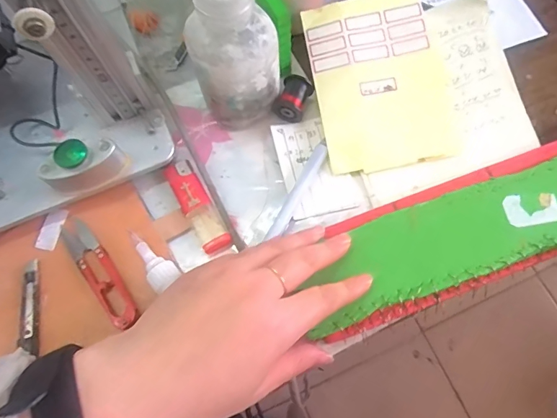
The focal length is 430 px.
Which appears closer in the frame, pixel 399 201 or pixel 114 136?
pixel 399 201

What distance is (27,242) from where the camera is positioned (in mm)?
361

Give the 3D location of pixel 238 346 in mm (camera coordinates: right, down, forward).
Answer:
(-22, 74, 234)

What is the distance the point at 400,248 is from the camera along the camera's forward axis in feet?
1.024

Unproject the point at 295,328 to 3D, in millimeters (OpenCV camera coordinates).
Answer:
(10, 69, 248)

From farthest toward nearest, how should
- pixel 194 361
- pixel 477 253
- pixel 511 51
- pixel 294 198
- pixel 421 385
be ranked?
pixel 421 385
pixel 511 51
pixel 294 198
pixel 477 253
pixel 194 361

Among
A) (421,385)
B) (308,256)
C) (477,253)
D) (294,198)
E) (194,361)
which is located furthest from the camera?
(421,385)

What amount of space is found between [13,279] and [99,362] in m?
0.175

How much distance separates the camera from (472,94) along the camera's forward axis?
1.175 ft

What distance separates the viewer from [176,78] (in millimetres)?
415

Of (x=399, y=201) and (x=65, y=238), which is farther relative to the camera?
(x=65, y=238)

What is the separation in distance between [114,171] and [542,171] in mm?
332

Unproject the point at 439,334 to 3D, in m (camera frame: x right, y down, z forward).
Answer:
(0.368, 0.287, 0.958)

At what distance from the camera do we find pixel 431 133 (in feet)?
1.164

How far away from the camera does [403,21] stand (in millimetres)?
363

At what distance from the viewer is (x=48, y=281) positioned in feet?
1.137

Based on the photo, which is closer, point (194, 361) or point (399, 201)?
point (194, 361)

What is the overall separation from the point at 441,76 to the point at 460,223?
5.35 inches

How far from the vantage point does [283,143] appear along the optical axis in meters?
0.373

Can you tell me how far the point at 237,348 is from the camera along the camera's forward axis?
234 millimetres

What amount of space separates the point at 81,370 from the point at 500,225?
0.282 metres

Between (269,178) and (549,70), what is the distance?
0.271 m

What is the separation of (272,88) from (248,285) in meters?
0.180
